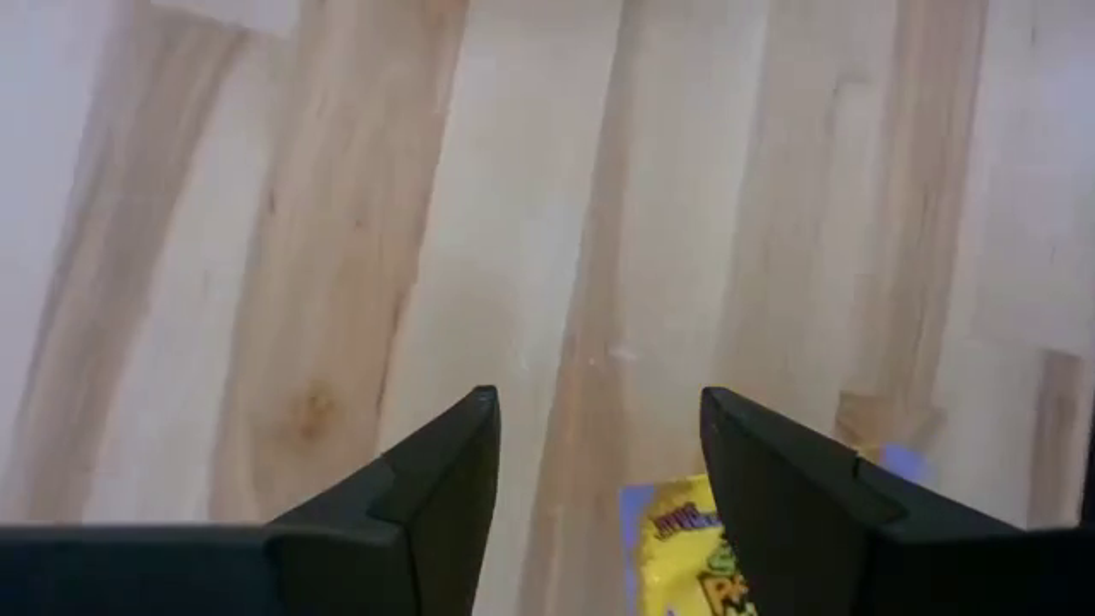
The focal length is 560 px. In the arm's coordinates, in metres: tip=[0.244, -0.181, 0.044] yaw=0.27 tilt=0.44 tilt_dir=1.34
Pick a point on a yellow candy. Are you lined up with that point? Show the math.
Yellow candy: at (710, 548)
Spot straight below the gripper: (549, 385)
Offset right in the image ≈ 0.043 m
Offset up in the image ≈ -0.045 m
Image right, in the arm's axes = (cos(yaw), sin(yaw)) = (cos(0.27), sin(0.27)) = (0.964, 0.267)
Image up, in the arm's axes = (-sin(yaw), cos(yaw)) = (-0.267, 0.964)
Move = offset right × image right + offset up × image up = 0.043 × (0.964, 0.267) + (-0.045) × (-0.267, 0.964) = (0.053, -0.032) m
Target = tip + move = (0.244, -0.181) + (0.053, -0.032) = (0.297, -0.213) m
Distance to move = √(0.053² + (-0.032)²) = 0.062 m
Lined up (within 0.02 m)? 0.062 ≥ 0.02, so no
